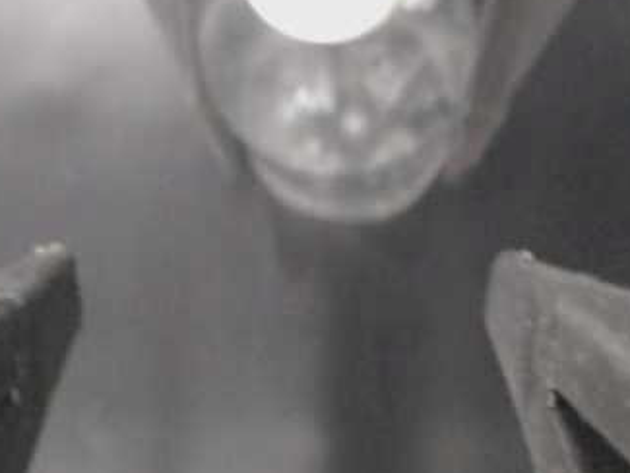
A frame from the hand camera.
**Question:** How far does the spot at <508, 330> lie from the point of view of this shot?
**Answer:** 15.1 centimeters.

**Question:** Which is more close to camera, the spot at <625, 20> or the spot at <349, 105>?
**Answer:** The spot at <349, 105>.

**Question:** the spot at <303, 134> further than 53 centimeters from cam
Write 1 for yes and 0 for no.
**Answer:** 0

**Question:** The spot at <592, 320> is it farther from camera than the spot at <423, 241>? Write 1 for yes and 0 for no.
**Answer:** 0

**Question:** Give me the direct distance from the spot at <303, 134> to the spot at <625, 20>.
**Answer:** 16.7 centimeters.

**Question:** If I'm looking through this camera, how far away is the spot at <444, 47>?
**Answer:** 29.6 centimeters.

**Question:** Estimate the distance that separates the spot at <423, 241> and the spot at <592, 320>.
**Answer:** 29.6 centimeters.

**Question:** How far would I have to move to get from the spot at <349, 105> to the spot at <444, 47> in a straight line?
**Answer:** 2.7 centimeters.

